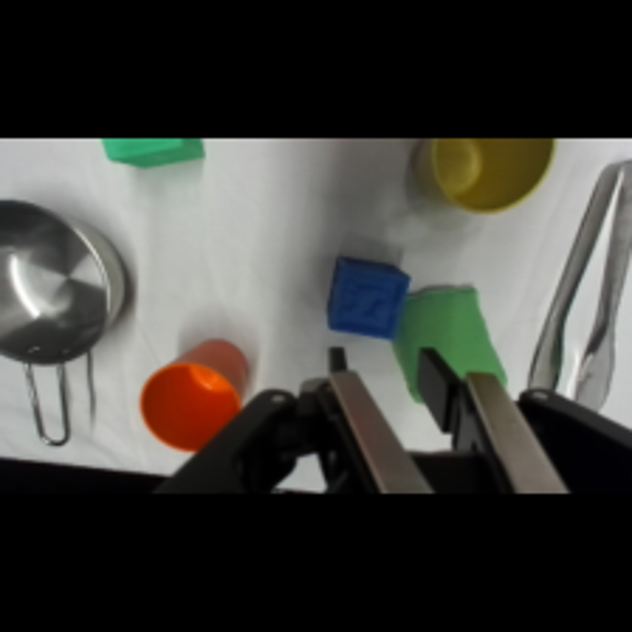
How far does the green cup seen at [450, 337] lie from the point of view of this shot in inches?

Approx. 11.6 inches.

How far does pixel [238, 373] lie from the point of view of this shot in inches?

Approx. 11.8 inches.

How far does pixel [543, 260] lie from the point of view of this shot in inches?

Approx. 12.6 inches.

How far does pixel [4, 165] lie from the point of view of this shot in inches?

Approx. 11.5 inches.

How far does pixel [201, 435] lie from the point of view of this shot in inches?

Approx. 11.9 inches.

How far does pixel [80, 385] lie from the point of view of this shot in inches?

Approx. 13.9 inches.

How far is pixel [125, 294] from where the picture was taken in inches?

Approx. 12.8 inches.

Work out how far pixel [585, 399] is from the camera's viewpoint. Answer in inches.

Approx. 14.1 inches.

